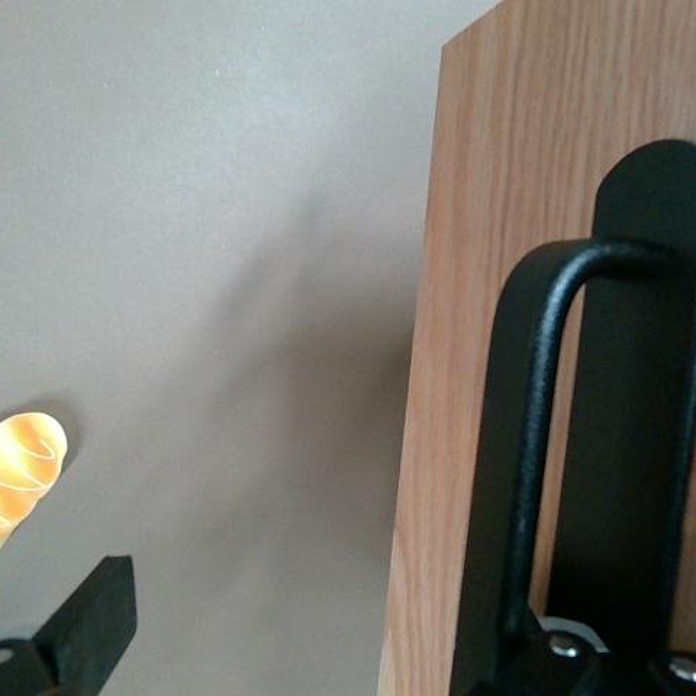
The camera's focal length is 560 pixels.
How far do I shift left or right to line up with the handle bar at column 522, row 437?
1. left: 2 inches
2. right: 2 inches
2
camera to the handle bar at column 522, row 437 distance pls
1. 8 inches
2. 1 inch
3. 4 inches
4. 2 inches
3
